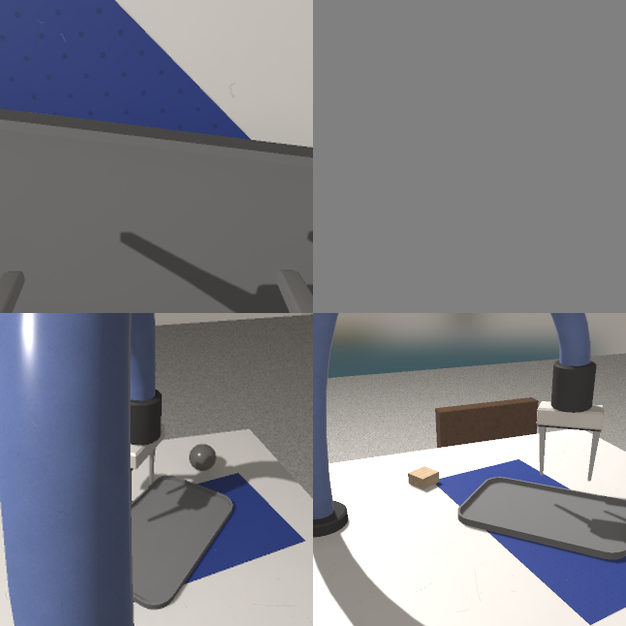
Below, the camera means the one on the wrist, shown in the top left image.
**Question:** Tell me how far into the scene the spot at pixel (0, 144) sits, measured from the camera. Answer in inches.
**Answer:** The spot at pixel (0, 144) has a depth from the camera of 5.2 in.

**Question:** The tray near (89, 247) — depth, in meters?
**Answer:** The tray near (89, 247) has a depth from the camera of 0.153 m.

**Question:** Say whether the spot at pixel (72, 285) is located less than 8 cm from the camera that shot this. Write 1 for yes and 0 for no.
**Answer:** 0

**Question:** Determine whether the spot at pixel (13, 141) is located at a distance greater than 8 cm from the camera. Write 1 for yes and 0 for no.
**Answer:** 1

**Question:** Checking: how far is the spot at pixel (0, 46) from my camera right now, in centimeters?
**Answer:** The spot at pixel (0, 46) is at a depth of 12.3 cm.

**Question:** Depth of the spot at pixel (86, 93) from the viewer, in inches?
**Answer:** The distance from the camera to the spot at pixel (86, 93) is 5.1 in.

